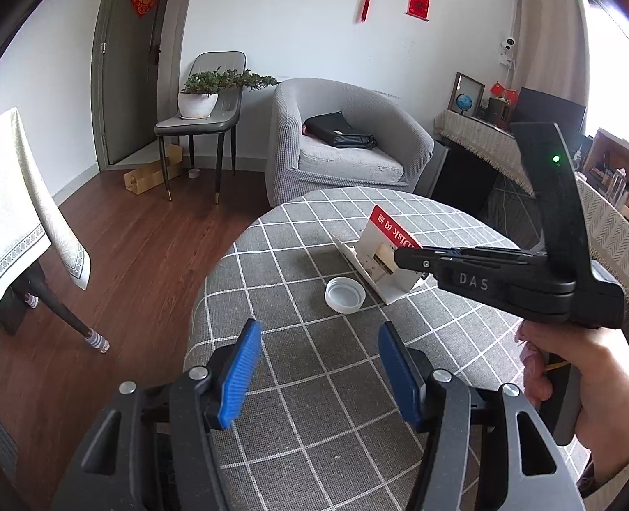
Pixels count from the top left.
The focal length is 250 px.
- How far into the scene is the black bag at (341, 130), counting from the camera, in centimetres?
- Approximately 113.8 cm.
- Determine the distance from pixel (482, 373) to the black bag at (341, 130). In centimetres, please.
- Roughly 121.4 cm in a straight line.
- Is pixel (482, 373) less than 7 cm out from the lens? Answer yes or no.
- no
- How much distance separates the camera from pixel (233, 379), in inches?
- It's roughly 3.0 in from the lens.
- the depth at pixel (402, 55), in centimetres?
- Estimated at 111.4 cm.
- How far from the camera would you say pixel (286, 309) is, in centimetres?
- Maybe 18.2 cm.
